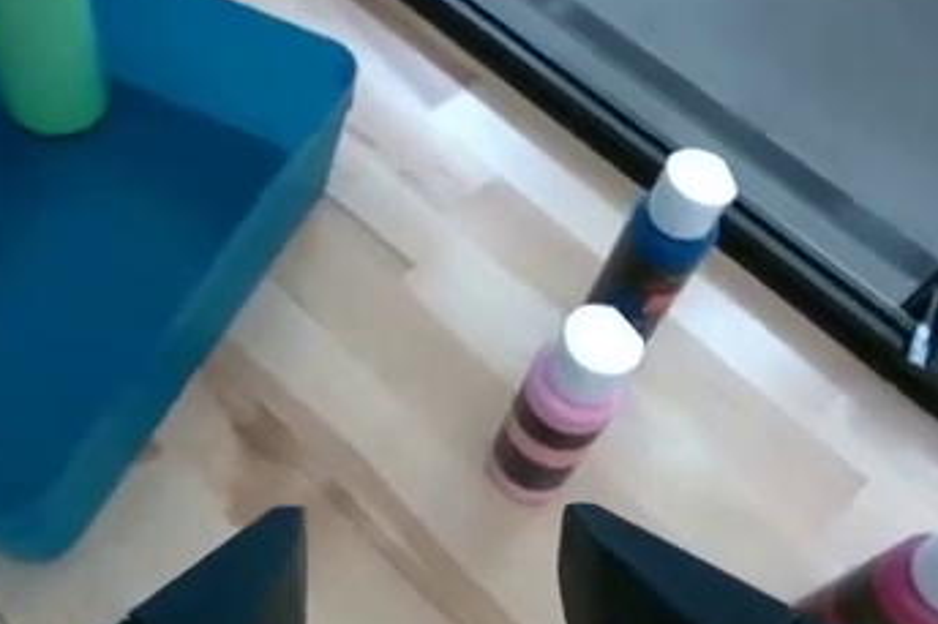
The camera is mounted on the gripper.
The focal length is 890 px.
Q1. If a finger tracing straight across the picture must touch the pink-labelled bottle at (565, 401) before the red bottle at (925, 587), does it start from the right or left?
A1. Left.

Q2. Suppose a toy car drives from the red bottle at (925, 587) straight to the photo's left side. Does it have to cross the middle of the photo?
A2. Yes.

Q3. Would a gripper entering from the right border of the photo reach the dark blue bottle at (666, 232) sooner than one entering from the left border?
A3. Yes.

